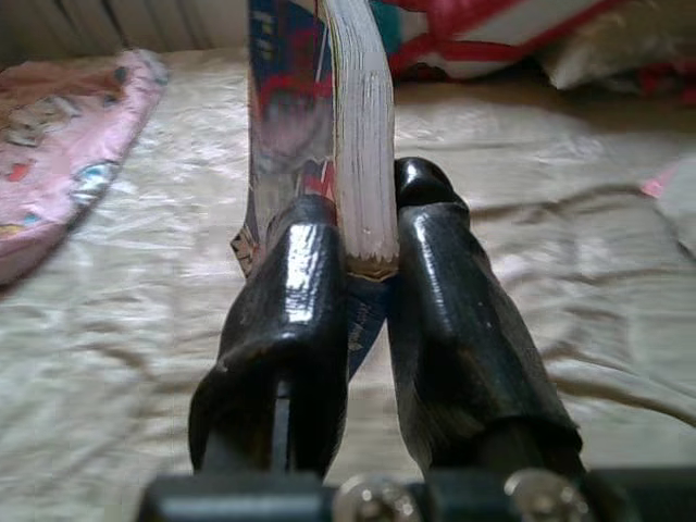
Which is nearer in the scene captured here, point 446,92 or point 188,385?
point 188,385

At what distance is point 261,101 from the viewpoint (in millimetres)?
162

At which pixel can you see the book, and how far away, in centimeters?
(353,131), 7.6 centimeters

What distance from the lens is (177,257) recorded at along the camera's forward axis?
652 mm

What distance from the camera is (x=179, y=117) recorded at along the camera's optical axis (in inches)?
38.89

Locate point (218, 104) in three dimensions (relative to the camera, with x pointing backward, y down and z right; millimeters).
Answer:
(-1022, -364, -300)

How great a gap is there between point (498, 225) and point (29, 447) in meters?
0.642

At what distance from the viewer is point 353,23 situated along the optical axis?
83 mm

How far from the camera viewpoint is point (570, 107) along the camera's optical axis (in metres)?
0.871

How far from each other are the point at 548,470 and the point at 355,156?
0.058 metres

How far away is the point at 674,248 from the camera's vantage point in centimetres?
57.9

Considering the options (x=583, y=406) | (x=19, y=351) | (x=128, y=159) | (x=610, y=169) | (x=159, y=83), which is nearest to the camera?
(x=583, y=406)

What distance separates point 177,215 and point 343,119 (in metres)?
0.710

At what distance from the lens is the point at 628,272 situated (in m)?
0.562

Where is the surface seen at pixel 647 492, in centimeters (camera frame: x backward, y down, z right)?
(-5.1, 2.8, 3.6)

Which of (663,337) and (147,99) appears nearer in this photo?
(663,337)

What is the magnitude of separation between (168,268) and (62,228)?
203 millimetres

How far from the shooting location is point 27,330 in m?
0.565
